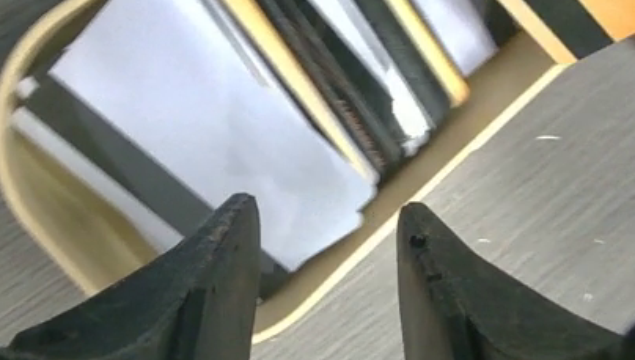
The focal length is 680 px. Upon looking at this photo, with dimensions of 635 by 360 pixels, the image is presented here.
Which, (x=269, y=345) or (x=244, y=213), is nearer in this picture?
(x=244, y=213)

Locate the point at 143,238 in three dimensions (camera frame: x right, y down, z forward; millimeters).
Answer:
(-48, 16, 192)

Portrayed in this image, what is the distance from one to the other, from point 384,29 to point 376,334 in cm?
11.1

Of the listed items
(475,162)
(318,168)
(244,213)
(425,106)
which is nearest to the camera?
(244,213)

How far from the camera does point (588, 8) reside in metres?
0.182

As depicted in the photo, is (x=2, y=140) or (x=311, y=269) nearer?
(x=2, y=140)

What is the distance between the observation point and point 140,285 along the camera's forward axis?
0.096m

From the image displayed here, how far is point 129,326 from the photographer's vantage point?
0.080m

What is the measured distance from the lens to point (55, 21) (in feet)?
0.533

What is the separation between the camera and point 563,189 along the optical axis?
0.272m

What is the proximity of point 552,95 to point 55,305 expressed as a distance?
0.639 ft

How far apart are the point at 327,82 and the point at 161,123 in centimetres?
5.0

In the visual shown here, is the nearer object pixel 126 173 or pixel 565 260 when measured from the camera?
pixel 126 173

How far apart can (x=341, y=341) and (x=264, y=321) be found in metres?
0.063

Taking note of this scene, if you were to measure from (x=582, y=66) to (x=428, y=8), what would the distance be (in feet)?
0.279

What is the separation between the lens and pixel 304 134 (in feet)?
0.616

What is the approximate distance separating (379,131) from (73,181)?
89 millimetres

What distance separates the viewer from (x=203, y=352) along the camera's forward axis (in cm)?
8.9

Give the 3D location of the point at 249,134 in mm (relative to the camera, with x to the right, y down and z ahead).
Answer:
(-19, -13, 186)

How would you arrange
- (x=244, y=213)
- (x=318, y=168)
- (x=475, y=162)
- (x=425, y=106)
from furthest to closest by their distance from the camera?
(x=475, y=162) → (x=425, y=106) → (x=318, y=168) → (x=244, y=213)

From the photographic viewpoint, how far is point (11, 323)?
20.5 centimetres

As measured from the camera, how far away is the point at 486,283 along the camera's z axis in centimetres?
9.4

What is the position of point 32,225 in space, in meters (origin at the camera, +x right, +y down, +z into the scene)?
(-0.069, 0.011, 0.167)
